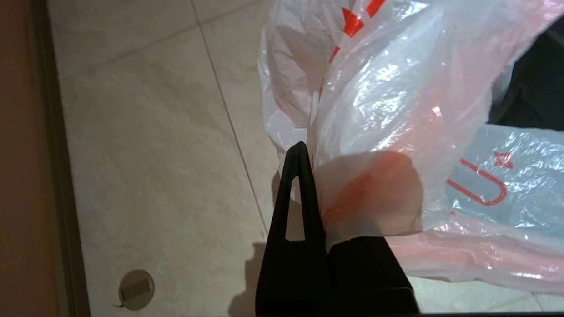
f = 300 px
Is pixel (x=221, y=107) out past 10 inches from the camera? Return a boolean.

True

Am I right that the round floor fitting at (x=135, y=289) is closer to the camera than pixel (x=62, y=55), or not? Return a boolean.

True

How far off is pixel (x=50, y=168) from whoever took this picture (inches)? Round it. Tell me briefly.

I'd estimate 19 inches.

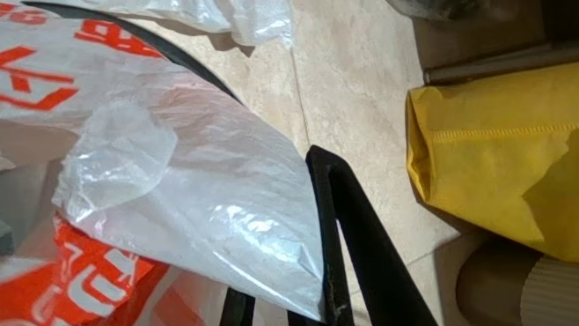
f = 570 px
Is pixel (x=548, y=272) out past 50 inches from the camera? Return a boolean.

False

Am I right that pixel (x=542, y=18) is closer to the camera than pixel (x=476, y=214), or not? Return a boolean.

False

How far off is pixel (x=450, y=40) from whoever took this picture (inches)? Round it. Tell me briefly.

I'd estimate 33 inches.

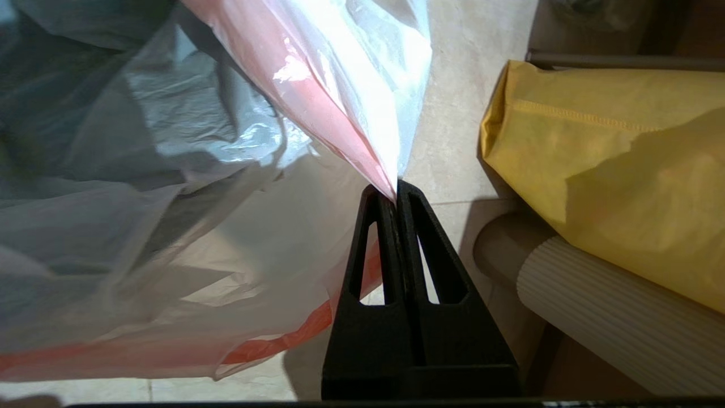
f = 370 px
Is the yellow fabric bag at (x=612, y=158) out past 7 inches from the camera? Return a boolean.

True

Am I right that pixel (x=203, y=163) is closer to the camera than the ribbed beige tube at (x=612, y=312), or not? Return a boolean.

True

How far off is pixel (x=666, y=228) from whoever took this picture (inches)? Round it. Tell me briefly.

I'd estimate 16 inches.

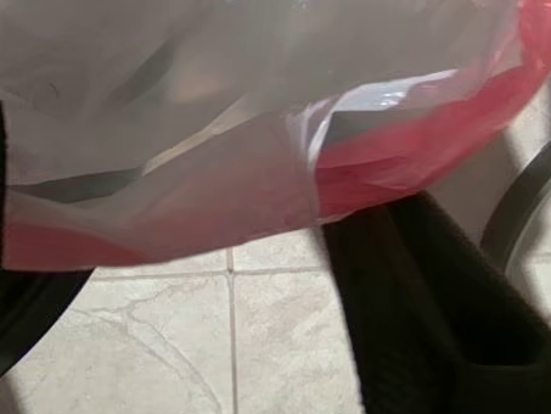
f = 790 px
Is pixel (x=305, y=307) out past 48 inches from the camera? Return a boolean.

False

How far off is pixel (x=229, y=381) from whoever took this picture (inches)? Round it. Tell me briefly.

I'd estimate 21 inches.

